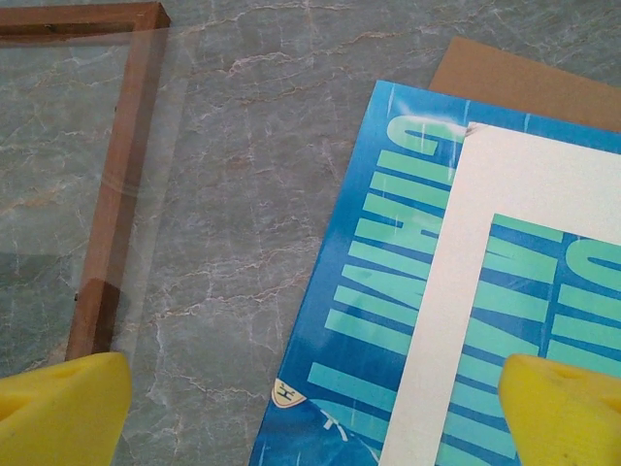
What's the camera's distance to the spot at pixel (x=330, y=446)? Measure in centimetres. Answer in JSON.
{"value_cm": 18.8}
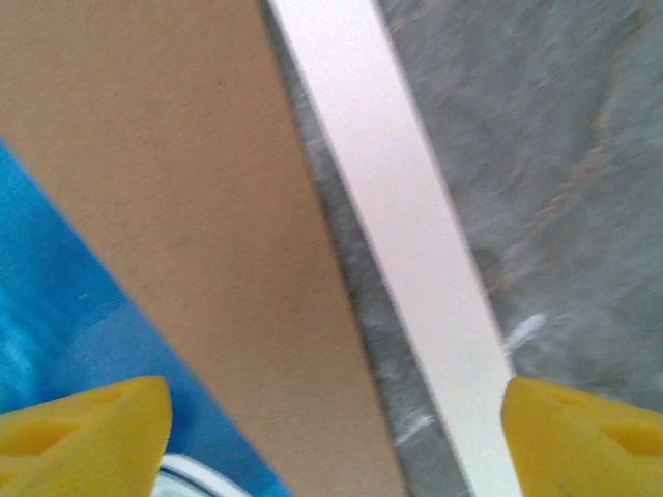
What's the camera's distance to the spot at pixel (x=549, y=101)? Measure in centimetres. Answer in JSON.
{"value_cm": 10.9}
